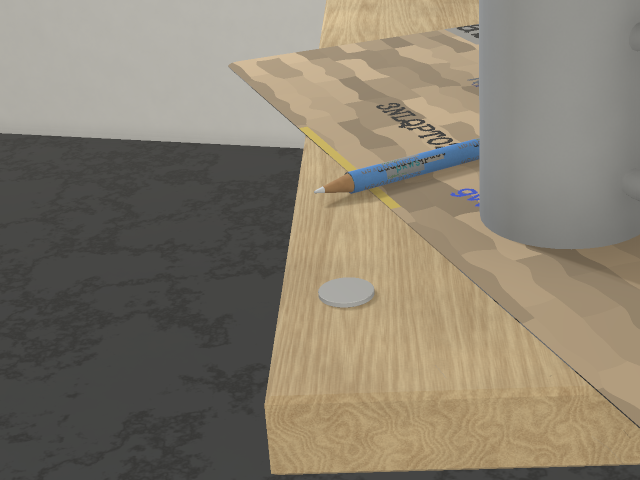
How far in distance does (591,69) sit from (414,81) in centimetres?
24.6

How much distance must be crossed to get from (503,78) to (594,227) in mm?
66

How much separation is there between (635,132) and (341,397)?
0.155 meters

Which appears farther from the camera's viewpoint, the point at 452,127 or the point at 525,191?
the point at 452,127

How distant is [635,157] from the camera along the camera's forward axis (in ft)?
1.360

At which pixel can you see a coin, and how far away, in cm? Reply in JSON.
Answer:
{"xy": [346, 292], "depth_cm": 39.9}

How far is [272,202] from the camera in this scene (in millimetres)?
2944

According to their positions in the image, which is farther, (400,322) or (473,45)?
(473,45)

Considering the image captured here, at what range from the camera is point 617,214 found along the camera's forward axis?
0.420 m

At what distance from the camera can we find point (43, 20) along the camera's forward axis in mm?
3404

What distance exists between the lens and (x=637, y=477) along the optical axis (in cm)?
179.3

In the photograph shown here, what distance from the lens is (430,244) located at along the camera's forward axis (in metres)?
0.436

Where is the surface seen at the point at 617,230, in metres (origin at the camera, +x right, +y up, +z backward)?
(0.112, 0.004, -0.423)

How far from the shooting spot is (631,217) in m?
0.424

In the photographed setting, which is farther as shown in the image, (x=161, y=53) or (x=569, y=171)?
(x=161, y=53)

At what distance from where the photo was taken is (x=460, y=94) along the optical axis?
1.993 feet

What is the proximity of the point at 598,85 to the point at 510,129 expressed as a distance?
0.036m

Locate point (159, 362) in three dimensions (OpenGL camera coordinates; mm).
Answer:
(-318, -243, -2221)
